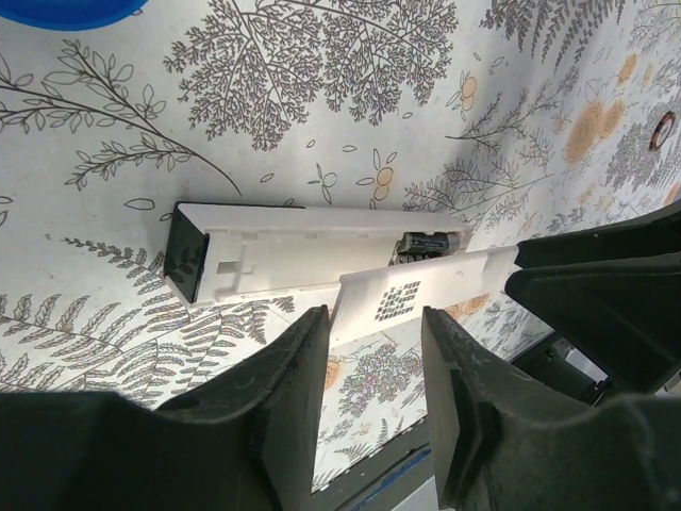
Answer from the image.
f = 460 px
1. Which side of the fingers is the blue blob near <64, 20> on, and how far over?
left 6.8 cm
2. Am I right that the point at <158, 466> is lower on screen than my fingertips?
yes
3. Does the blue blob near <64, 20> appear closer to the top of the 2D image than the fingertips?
yes
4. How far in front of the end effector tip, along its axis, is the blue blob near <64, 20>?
2.1 cm
